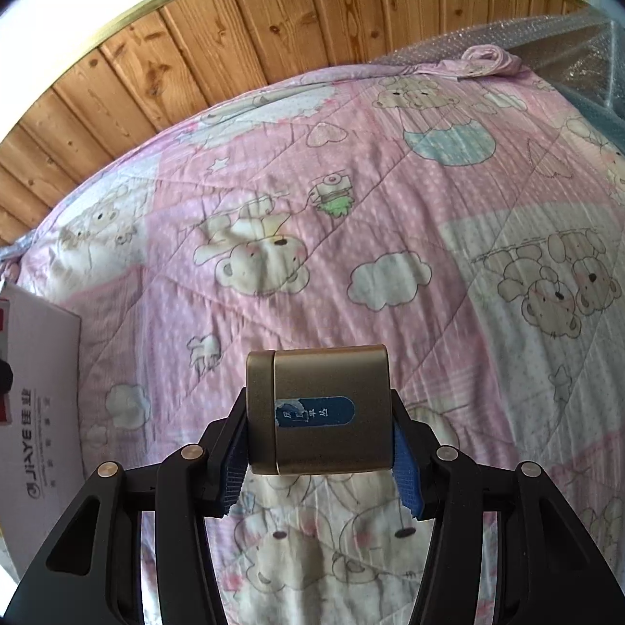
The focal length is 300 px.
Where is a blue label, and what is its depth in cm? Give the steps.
Position in the image: (306, 411)
Opposite edges: (275, 414), (354, 409)
Apparent size = sqrt((354 - 275)^2 + (414 - 409)^2) = 79 px
Physical size: about 2.7 cm
Depth = focal length * physical size / apparent size = 300 * 2.7 / 79 = 10.3 cm
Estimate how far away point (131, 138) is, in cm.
33.2
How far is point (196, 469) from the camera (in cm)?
7.0
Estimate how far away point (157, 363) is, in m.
0.233
